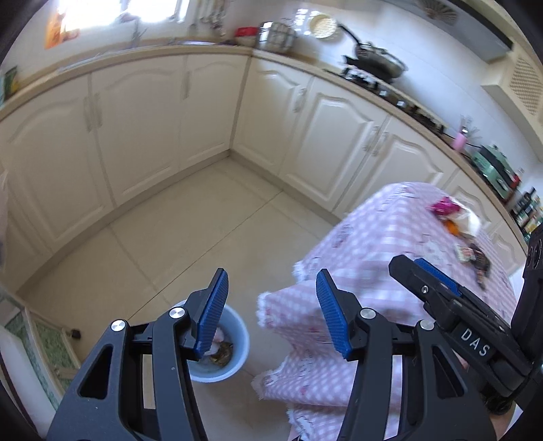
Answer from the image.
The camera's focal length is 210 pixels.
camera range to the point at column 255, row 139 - 122 centimetres
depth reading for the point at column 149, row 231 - 89 centimetres
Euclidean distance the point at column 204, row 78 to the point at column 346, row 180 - 88 centimetres
